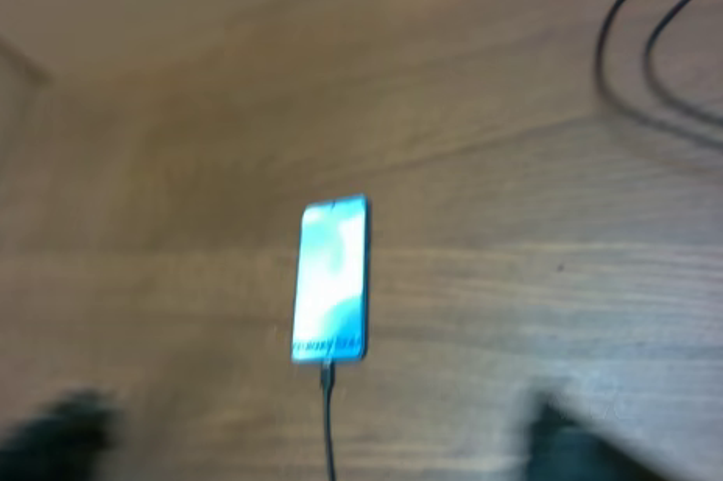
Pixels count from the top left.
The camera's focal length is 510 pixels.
What is the depth gap between the gripper fingertips and the phone at pixel (x=332, y=265), along the approach direction only (m)?

The remaining forward travel before the fingers are even with the phone at pixel (x=332, y=265) is 0.361 m.

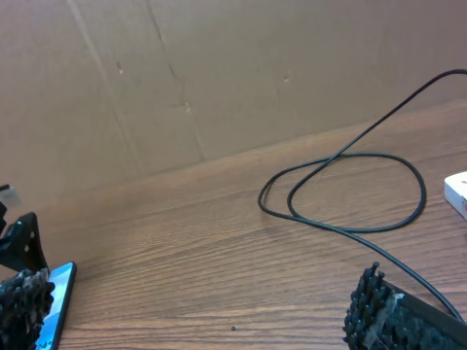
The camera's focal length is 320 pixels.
What is the depth gap between the gripper fingertips and the phone at pixel (x=62, y=275), along the approach direction only (m)?

The remaining forward travel before the fingers are even with the phone at pixel (x=62, y=275) is 0.274 m.

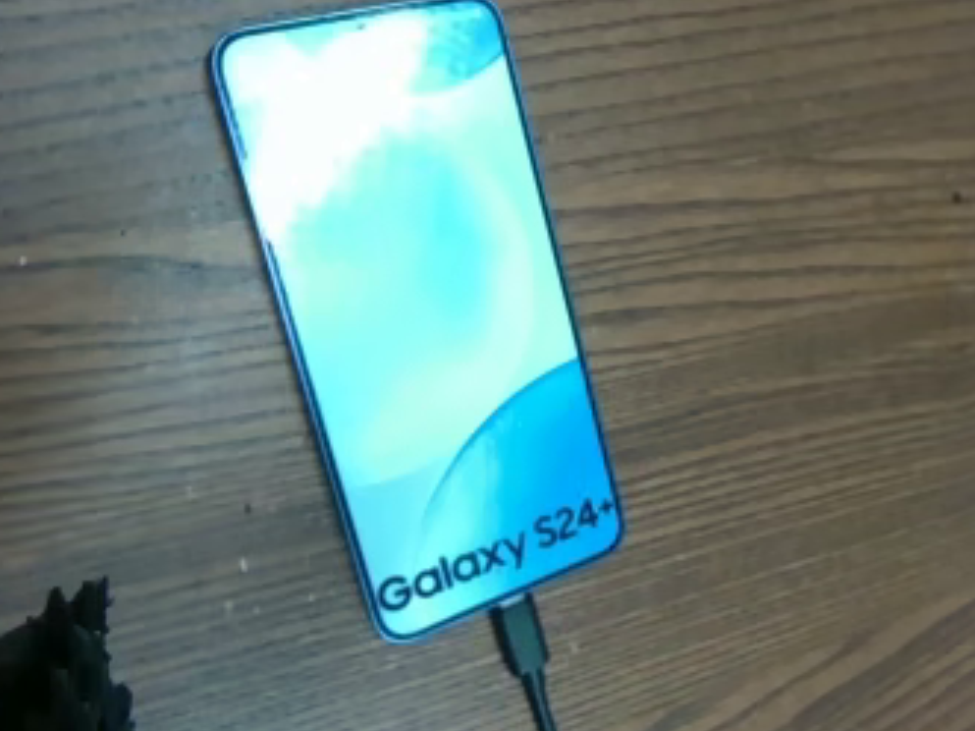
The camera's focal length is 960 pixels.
What is the depth gap between the gripper fingertips and the phone at pixel (x=369, y=92), along the approach direction only (m)?

The remaining forward travel before the fingers are even with the phone at pixel (x=369, y=92) is 0.170 m.

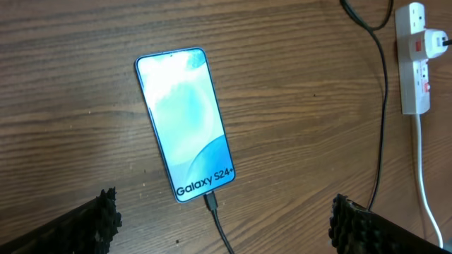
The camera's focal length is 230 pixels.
What is the depth gap between the gripper fingertips and the phone at pixel (x=173, y=73), along the approach direction only (m)?

The remaining forward travel before the fingers are even with the phone at pixel (x=173, y=73) is 0.169 m.

